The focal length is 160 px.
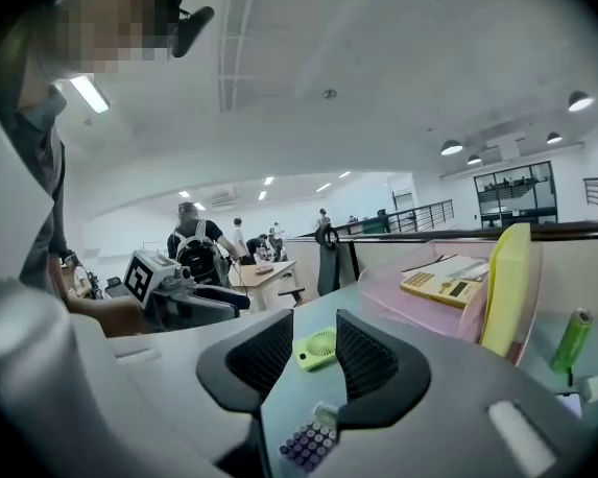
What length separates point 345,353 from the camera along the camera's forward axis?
8.9 centimetres

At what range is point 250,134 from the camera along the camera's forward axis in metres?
2.410

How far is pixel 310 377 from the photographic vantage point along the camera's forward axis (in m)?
0.364

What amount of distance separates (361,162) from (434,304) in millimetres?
3687

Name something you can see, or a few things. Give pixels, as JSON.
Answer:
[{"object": "calculator", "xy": [310, 441]}]

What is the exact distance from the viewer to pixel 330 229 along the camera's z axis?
1016 millimetres

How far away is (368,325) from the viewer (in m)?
0.080

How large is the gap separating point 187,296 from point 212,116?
3.206m

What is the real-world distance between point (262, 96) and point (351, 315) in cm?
338.8

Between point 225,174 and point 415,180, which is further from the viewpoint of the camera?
point 415,180

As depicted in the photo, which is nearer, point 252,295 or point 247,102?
point 252,295

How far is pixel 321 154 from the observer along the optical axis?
2864mm

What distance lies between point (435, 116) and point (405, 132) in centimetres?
97.5

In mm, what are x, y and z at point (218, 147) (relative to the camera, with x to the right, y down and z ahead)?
(-1380, -1513, 2286)

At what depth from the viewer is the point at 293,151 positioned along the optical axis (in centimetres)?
269.7

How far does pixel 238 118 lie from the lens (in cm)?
227.2

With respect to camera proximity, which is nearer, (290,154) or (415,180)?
(290,154)

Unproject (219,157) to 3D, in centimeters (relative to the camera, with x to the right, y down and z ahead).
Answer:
(-134.4, -134.4, 231.2)
